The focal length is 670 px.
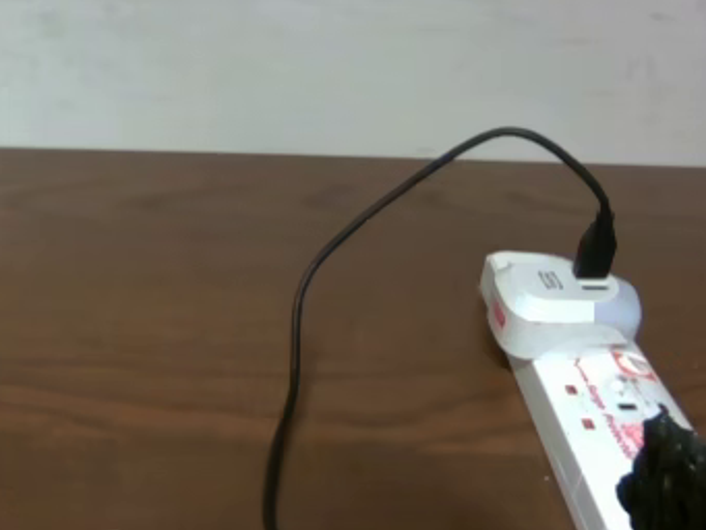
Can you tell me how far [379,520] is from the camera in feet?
0.935

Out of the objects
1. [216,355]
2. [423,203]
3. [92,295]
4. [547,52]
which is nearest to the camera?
[216,355]

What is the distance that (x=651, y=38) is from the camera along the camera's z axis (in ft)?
1.897

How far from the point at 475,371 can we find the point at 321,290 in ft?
0.361

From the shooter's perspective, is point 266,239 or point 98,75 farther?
point 98,75

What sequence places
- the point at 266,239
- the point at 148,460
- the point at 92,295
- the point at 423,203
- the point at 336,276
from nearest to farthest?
1. the point at 148,460
2. the point at 92,295
3. the point at 336,276
4. the point at 266,239
5. the point at 423,203

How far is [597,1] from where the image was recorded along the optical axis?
1.838 feet

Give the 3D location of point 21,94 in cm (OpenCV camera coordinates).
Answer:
(-29.3, -15.2, 56.4)

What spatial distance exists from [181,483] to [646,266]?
347 millimetres

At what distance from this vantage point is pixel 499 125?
0.612 m

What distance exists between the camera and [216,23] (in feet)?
1.794

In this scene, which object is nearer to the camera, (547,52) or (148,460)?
(148,460)

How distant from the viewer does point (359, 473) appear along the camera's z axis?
306mm

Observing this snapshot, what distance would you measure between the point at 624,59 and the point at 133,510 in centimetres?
52.3

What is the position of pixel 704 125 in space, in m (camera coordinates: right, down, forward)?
(0.306, -0.123, 0.623)

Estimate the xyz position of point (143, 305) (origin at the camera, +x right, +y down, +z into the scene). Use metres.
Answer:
(-0.128, 0.025, 0.400)

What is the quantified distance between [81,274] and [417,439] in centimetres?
24.2

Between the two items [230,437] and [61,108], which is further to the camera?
[61,108]

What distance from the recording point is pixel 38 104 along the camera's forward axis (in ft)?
1.872

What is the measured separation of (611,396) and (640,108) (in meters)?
0.376

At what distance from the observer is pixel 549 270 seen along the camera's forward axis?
1.210 ft

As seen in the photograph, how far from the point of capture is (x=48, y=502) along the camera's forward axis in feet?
0.903

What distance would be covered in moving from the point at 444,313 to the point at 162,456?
190 mm
